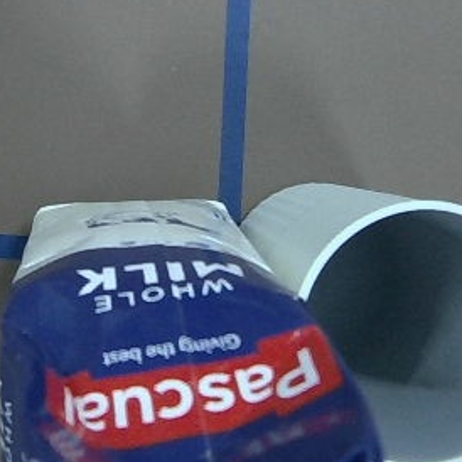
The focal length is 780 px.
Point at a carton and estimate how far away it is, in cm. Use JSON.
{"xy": [181, 397], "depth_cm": 15.8}
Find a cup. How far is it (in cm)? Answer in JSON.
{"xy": [420, 329], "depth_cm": 31.0}
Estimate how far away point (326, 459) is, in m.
0.148
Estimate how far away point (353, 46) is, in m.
0.334
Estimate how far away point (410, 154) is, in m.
0.339
